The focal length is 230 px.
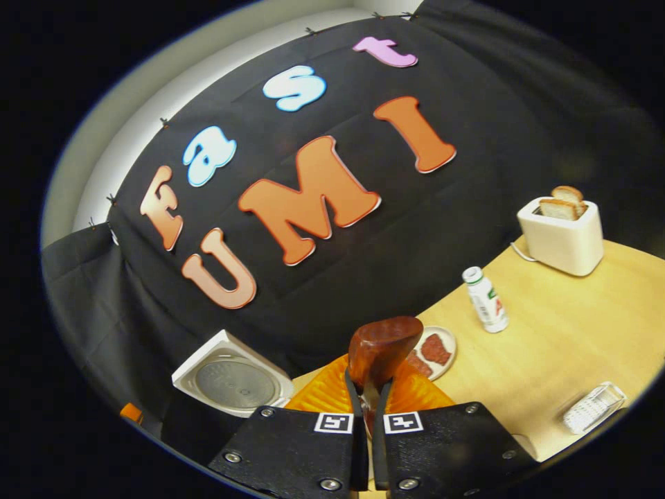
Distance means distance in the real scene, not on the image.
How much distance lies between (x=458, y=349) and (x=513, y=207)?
58.6 cm

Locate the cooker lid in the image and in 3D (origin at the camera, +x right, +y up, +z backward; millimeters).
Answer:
(233, 381), at (-215, -296, -340)

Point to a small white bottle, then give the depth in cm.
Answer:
[485,299], 33.5 cm

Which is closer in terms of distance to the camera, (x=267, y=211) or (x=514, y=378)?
(x=514, y=378)

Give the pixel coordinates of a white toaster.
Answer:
(561, 232)

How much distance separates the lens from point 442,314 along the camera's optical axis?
22.44 inches

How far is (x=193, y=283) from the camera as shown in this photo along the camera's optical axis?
2.641ft

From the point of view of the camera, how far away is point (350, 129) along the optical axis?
0.576 m

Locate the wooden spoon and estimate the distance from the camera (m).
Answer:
[383,343], 0.080 m

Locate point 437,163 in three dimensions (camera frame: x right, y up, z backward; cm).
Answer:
(31.2, 30.7, -57.8)

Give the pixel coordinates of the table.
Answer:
(564, 333)

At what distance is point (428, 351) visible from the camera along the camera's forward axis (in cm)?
46.4

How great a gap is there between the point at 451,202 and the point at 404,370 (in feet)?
2.137

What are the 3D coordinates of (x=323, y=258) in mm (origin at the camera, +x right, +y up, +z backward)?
(-30, -31, -692)

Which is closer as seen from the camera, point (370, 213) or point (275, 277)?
point (370, 213)

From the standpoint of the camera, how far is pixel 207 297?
2.697ft

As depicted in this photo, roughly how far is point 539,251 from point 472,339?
315 mm

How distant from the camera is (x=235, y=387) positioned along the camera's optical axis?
13.42 inches

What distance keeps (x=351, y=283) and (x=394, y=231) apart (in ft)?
0.764

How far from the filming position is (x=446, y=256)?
65.2 centimetres

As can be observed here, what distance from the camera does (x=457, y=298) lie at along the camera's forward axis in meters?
0.583

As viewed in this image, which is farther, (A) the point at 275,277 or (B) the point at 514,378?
(A) the point at 275,277
